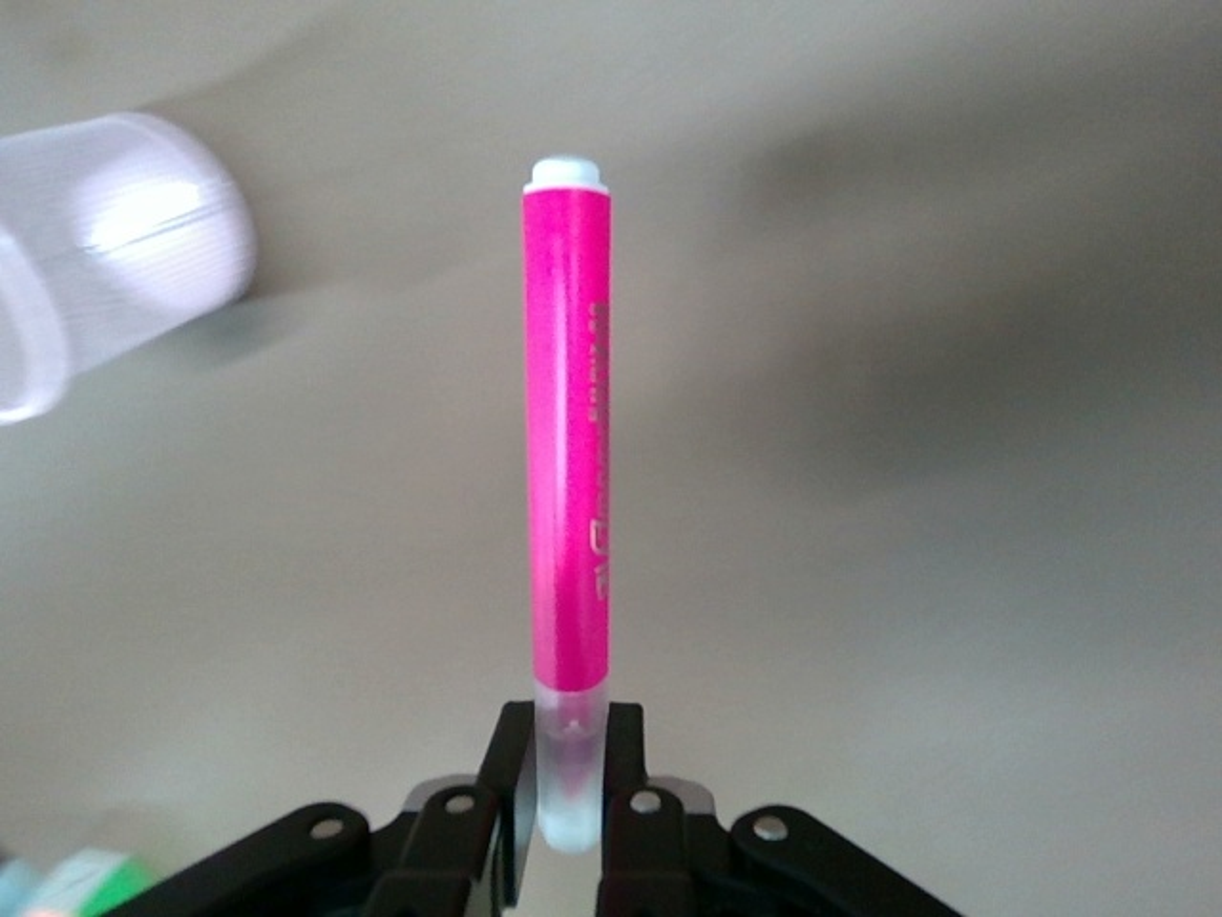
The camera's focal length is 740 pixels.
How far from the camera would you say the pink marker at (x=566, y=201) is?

11.8 cm, roughly.

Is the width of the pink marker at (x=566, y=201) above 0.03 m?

no

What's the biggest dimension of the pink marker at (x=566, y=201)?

Estimated 13.1 cm.

